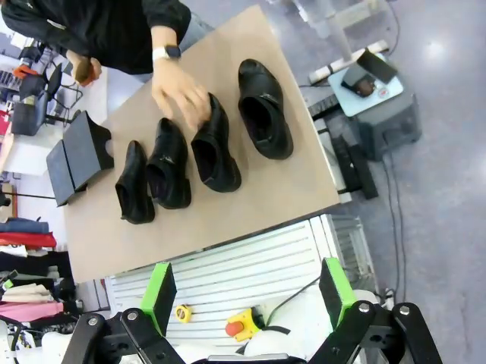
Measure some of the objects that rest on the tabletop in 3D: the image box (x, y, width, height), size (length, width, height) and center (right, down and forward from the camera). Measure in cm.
1. black shoe: [238, 59, 55, 100], [26.2, 8.3, 9.6], [4.5, -17.4, 58.2] cm
2. black shoe: [191, 93, 50, 100], [24.2, 8.0, 9.6], [-6.9, -9.1, 64.1] cm
3. black shoe: [147, 118, 44, 91], [26.5, 7.3, 9.2], [-19.8, -6.0, 71.5] cm

